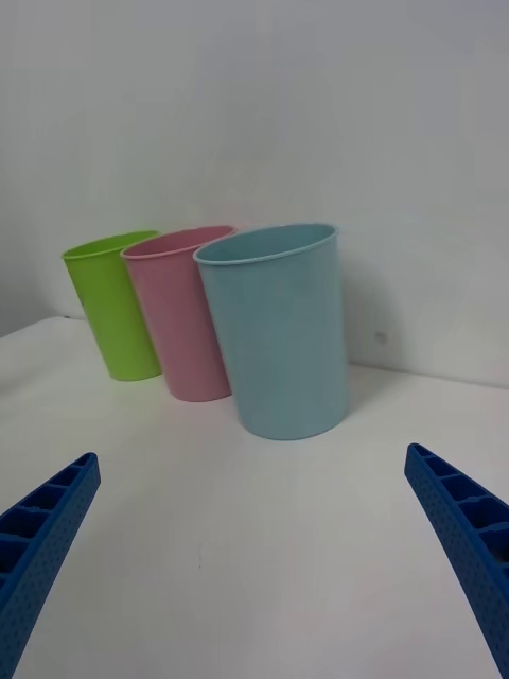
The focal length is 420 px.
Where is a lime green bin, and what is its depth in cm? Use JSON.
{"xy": [103, 286], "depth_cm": 64.7}
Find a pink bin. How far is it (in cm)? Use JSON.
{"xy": [170, 293], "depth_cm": 52.8}
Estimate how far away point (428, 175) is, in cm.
45.5
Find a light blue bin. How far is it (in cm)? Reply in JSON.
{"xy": [278, 312], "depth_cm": 41.7}
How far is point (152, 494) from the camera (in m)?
0.46
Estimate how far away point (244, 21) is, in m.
0.50
